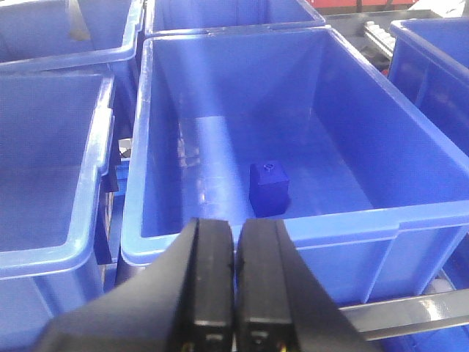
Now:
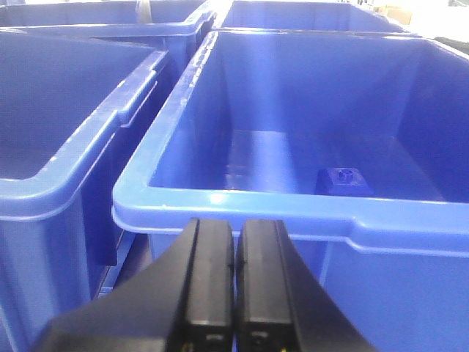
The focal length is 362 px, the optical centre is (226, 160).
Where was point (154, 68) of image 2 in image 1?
[109, 106]
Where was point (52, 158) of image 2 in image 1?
[70, 224]
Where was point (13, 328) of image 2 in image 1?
hidden
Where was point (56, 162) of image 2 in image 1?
[74, 226]
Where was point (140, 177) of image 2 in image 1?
[134, 231]
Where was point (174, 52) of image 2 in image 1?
[119, 73]
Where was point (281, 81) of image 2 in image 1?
[214, 75]
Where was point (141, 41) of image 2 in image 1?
[89, 68]
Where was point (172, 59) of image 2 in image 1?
[119, 79]
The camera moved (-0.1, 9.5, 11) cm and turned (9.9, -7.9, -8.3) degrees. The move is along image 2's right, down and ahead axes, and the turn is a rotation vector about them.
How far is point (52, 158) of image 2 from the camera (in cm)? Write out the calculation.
Same point in image 1: (70, 224)
Lens distortion: small
With the camera's turn undone = (70, 224) rotated by (-9.9, 7.9, 8.3) degrees = (109, 266)
Disparity in y = 266 - 158 = 108 px
Pixels from centre = 266 - 160 = 106 px
Depth = (focal length · move down - pixels from centre · move ahead) / disparity = (362 · 9.5 - 106 · 11) / 108 = (3439 - 1166) / 108 = 2273 / 108 = 21.0 cm
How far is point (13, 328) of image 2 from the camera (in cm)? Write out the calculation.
Same point in image 1: hidden, so can't triangulate
Estimated depth ≈ 23.1 cm
